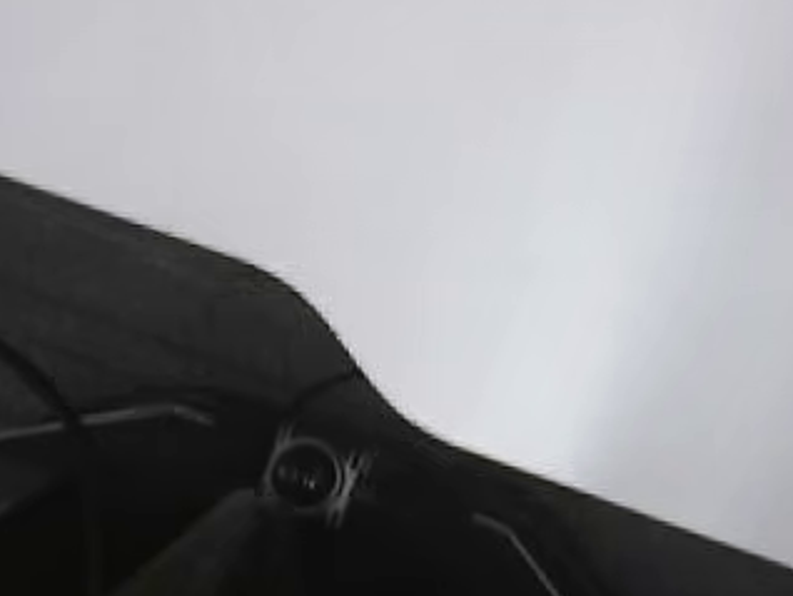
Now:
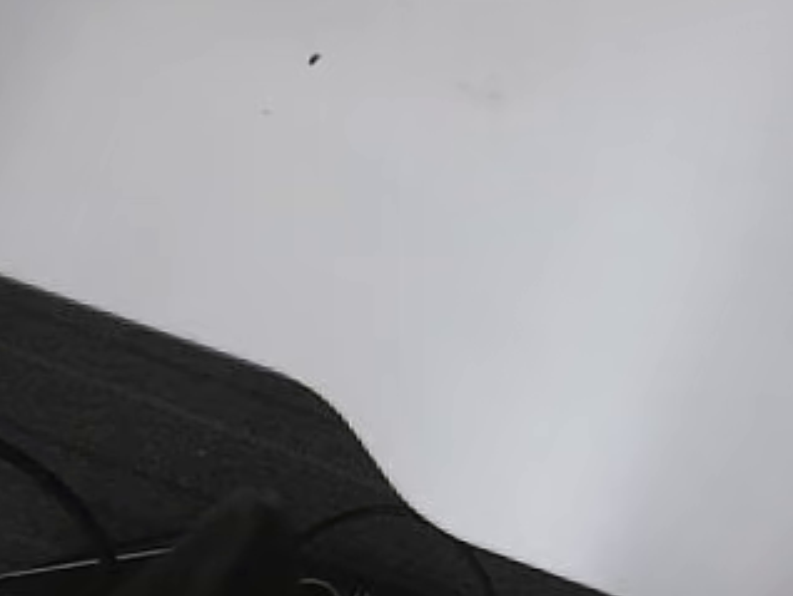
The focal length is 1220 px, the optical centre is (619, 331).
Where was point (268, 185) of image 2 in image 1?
[225, 47]
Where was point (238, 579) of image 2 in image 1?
on the gripper
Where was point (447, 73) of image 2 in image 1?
out of view
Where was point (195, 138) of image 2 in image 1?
out of view
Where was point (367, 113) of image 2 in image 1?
out of view
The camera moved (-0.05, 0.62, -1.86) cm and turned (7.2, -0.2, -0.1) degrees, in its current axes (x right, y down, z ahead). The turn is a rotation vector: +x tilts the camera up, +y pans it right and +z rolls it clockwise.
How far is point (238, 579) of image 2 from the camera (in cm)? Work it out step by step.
Match in image 1: it moves with the camera, so can't triangulate
Estimated depth: about 10.3 cm
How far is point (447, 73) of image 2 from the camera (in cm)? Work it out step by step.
Match in image 1: out of view, so can't triangulate
Estimated depth: about 27.0 cm
